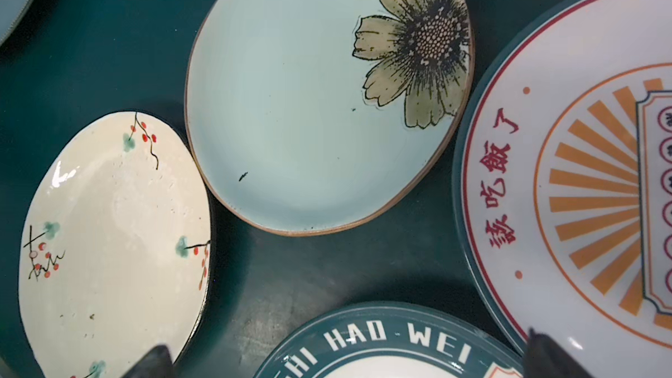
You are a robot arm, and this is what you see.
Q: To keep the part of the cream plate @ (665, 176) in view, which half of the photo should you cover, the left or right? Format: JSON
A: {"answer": "left"}
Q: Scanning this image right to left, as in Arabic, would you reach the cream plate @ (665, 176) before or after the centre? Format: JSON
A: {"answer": "before"}
